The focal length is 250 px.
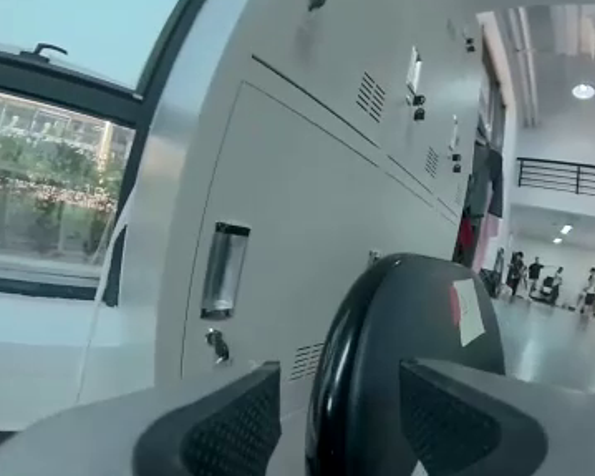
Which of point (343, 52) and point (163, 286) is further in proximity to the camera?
point (343, 52)

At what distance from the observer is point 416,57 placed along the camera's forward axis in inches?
16.47

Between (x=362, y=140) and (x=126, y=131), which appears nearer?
(x=362, y=140)

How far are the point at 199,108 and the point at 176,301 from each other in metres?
0.18

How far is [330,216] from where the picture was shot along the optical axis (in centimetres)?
34.4

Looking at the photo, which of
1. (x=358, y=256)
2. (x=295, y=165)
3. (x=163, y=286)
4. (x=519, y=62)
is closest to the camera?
(x=163, y=286)

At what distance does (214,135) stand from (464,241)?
1411 millimetres

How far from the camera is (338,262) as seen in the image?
1.235 feet

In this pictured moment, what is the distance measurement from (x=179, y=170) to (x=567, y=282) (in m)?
7.96

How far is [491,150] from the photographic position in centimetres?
133.9

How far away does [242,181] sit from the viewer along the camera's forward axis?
25.3 cm

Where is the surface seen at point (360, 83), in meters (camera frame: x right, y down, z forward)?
(0.088, -0.232, 0.331)

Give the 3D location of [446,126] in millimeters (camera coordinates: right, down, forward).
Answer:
(396, -306, 569)

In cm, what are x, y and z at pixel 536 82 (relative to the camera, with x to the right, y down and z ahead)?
(521.3, -360.1, 352.7)

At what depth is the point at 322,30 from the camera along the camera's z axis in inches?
10.50

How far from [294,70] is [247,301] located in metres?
0.27

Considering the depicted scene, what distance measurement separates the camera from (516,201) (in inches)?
197.55

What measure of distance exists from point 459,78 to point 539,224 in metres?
7.34

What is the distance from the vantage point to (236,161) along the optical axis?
0.801ft

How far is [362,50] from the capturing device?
1.044 ft

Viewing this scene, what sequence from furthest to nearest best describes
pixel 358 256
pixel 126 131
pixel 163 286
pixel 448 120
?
pixel 126 131 > pixel 448 120 > pixel 358 256 > pixel 163 286

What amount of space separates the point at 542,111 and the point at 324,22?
817.0cm

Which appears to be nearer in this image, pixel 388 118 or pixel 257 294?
pixel 257 294
